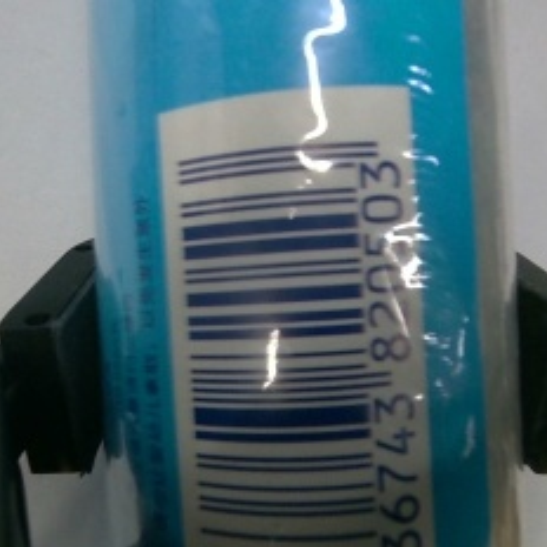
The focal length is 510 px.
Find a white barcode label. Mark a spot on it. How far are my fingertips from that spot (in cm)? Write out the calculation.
Where the fingertips would meet: pixel (301, 312), depth: about 11.2 cm
White barcode label: pixel (293, 220), depth: about 6.3 cm
Ahead = object depth - fingertip depth = 6.3 - 11.2 = -4.9 cm
Right of the fingertips: about -0.6 cm
Down from the fingertips: about -1.4 cm
Straight-line distance = sqrt(ahead^2 + right^2 + down^2) = sqrt((-4.9)^2 + (-0.6)^2 + (-1.4)^2) = 5.1 cm
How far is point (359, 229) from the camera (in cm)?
6.3
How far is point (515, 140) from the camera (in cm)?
11.1
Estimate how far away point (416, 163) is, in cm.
6.4
